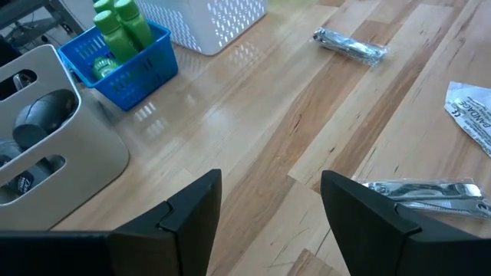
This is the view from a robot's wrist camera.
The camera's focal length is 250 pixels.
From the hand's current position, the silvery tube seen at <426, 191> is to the right.
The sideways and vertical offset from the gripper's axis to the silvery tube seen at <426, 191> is 4.5 in right and 1.4 in down.
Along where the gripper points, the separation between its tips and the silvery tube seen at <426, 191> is 2.0 in.
